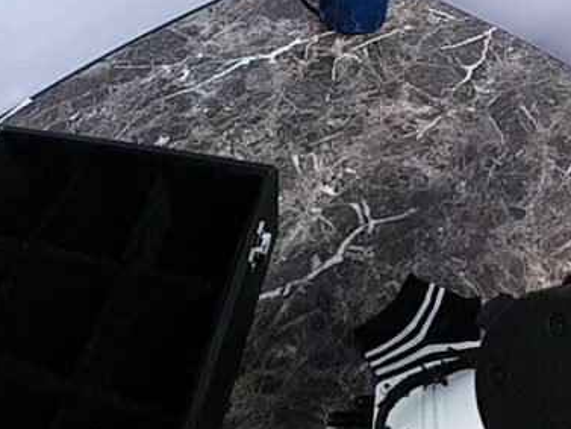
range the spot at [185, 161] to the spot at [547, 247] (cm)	30.5
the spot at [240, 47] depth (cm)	58.4
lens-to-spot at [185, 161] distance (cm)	36.2
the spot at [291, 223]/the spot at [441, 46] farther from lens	spot at [441, 46]
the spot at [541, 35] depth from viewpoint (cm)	66.6
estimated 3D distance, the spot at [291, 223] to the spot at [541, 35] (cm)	51.8
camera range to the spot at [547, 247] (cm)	40.6
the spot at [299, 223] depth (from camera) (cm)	42.0
